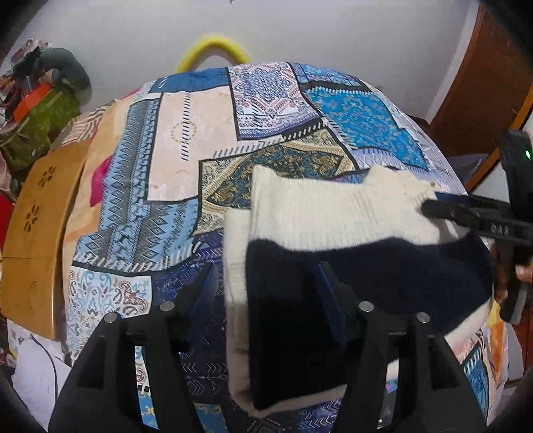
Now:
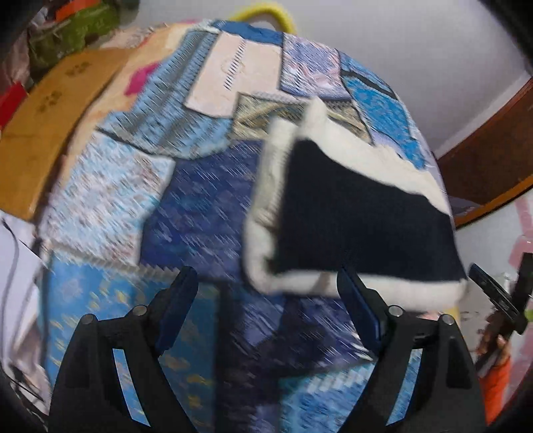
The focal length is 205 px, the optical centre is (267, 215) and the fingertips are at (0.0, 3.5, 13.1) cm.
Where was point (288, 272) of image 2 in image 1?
[274, 404]
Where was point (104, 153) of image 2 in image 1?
[87, 287]
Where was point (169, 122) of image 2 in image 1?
[135, 230]
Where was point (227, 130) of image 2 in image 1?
[195, 215]
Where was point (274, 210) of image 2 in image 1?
[243, 340]
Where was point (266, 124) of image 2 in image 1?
[230, 194]
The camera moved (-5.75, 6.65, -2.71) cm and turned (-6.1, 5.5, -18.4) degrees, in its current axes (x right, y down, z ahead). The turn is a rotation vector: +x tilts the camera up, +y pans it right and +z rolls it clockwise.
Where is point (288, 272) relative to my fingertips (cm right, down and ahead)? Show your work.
Match in image 1: (274, 404)
Lens distortion: too large to triangulate
Depth ≈ 13.8 cm
Right of the camera ≈ 1.5 cm
Down from the camera ≈ 4.0 cm
Offset = (right, down, depth) − fingertips = (1.5, 4.0, 13.8) − (0.0, 3.5, 13.1) = (1.5, 0.5, 0.7) cm
Between the fingers? maybe
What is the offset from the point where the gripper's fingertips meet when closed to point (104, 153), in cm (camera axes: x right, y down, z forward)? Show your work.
Match in image 1: (87, 287)
Lens distortion: too large to triangulate
Depth ≈ 17.1 cm
Right of the camera ≈ -18.7 cm
Down from the camera ≈ -7.1 cm
Offset = (right, down, depth) − fingertips = (-18.7, -7.1, 17.1) − (0.0, 3.5, 13.1) = (-18.7, -10.6, 4.0) cm
Between the fingers? no
